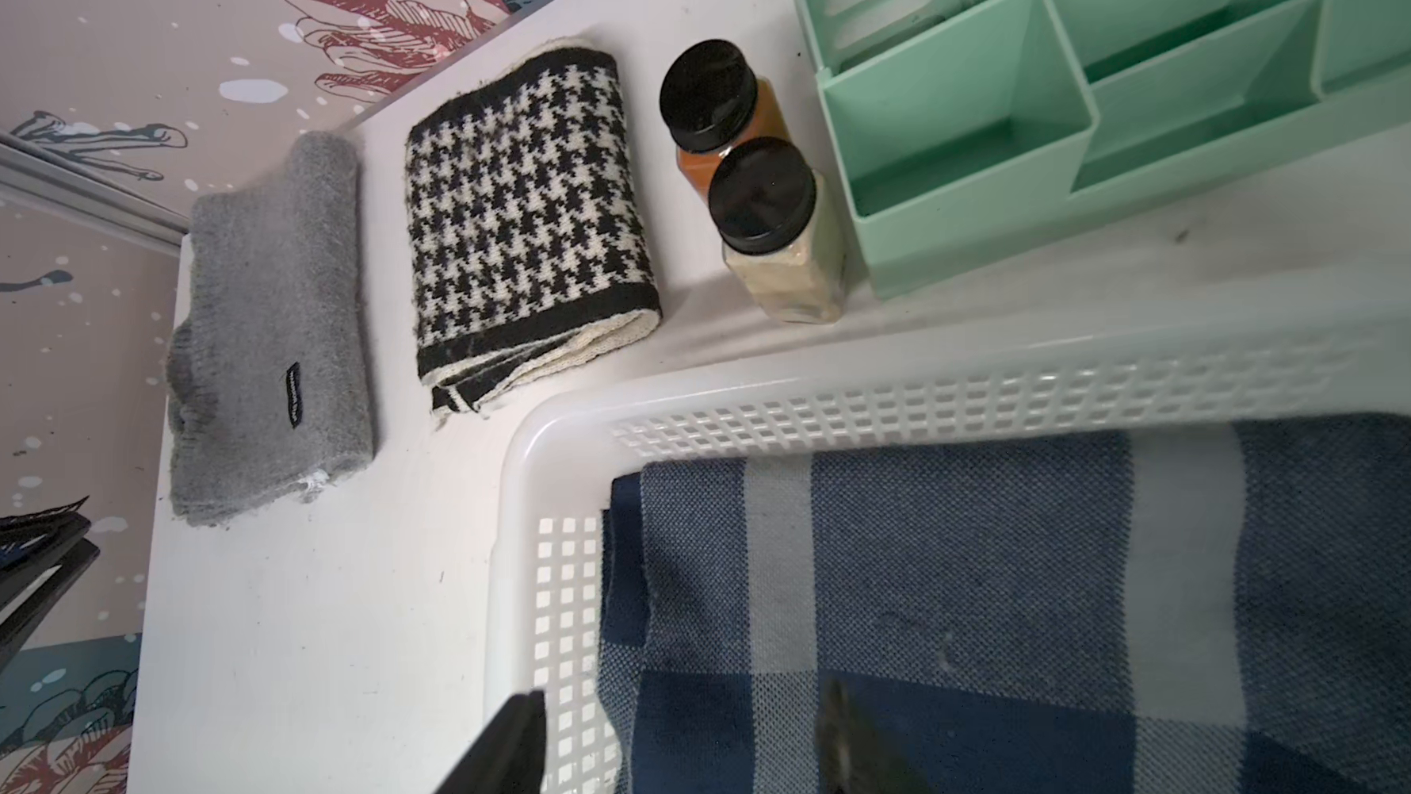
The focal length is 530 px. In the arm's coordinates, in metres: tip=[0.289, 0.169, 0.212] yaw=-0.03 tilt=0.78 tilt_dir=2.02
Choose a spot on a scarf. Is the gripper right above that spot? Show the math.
Scarf: at (984, 604)
Spot straight below the gripper: (827, 612)
Error right in the image ≈ 0.062 m
Error up in the image ≈ 0.006 m
Image right, in the arm's axes = (cos(yaw), sin(yaw)) = (cos(-0.03), sin(-0.03)) = (1.000, -0.030)
Image up, in the arm's axes = (-sin(yaw), cos(yaw)) = (0.030, 1.000)
Move = error right · image right + error up · image up = 0.062 · (1.000, -0.030) + 0.006 · (0.030, 1.000) = (0.062, 0.004) m
New position = tip + move = (0.289, 0.169) + (0.062, 0.004) = (0.351, 0.173) m
Distance to move = √(0.062² + 0.004²) = 0.062 m
Lined up (within 0.02 m)? 0.062 ≥ 0.02, so no
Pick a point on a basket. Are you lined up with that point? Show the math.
Basket: at (901, 374)
Spot straight below the gripper: (827, 612)
Error right in the image ≈ 0.039 m
Error up in the image ≈ 0.082 m
Image right, in the arm's axes = (cos(yaw), sin(yaw)) = (cos(-0.03), sin(-0.03)) = (1.000, -0.030)
Image up, in the arm's axes = (-sin(yaw), cos(yaw)) = (0.030, 1.000)
Move = error right · image right + error up · image up = 0.039 · (1.000, -0.030) + 0.082 · (0.030, 1.000) = (0.041, 0.081) m
New position = tip + move = (0.289, 0.169) + (0.041, 0.081) = (0.330, 0.250) m
Distance to move = √(0.041² + 0.081²) = 0.091 m
Lined up (within 0.02 m)? 0.091 ≥ 0.02, so no
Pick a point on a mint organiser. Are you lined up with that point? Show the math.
Mint organiser: at (1068, 109)
Spot straight below the gripper: (827, 612)
Error right in the image ≈ 0.103 m
Error up in the image ≈ 0.177 m
Image right, in the arm's axes = (cos(yaw), sin(yaw)) = (cos(-0.03), sin(-0.03)) = (1.000, -0.030)
Image up, in the arm's axes = (-sin(yaw), cos(yaw)) = (0.030, 1.000)
Move = error right · image right + error up · image up = 0.103 · (1.000, -0.030) + 0.177 · (0.030, 1.000) = (0.108, 0.174) m
New position = tip + move = (0.289, 0.169) + (0.108, 0.174) = (0.397, 0.343) m
Distance to move = √(0.108² + 0.174²) = 0.205 m
Lined up (within 0.02 m)? 0.205 ≥ 0.02, so no
